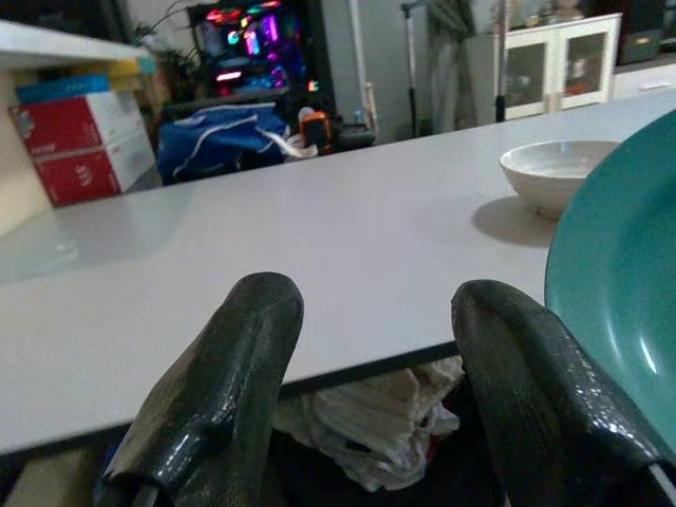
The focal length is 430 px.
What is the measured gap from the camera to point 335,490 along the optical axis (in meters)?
0.814

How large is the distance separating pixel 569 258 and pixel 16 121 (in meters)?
1.011

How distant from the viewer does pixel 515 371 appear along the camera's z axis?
0.072 meters

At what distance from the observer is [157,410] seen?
2.38 inches

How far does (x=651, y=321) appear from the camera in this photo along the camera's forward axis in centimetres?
19.2

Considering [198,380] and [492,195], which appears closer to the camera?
[198,380]

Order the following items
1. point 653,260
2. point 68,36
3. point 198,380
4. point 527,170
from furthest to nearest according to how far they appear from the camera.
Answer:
point 68,36 → point 527,170 → point 653,260 → point 198,380

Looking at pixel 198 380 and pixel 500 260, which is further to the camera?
pixel 500 260

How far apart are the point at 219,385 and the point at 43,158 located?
1.011 m

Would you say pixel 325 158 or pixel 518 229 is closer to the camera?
pixel 518 229

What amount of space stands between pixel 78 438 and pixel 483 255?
13.91 inches

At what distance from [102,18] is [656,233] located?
1.408 metres

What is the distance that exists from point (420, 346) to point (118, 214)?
664 millimetres

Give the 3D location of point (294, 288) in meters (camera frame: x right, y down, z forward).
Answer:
(-0.011, 0.008, 0.096)

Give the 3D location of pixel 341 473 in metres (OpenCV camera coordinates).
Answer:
(0.000, 0.425, 0.829)

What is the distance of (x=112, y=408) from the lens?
0.295m

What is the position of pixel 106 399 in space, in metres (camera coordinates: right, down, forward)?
(-0.167, 0.103, 0.304)

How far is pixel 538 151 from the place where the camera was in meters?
0.512

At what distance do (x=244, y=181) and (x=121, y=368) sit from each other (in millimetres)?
552

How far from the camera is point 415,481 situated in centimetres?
79.0

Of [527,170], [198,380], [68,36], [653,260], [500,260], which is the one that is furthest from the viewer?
[68,36]

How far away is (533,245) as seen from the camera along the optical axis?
0.411 m

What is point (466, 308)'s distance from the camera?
99 millimetres
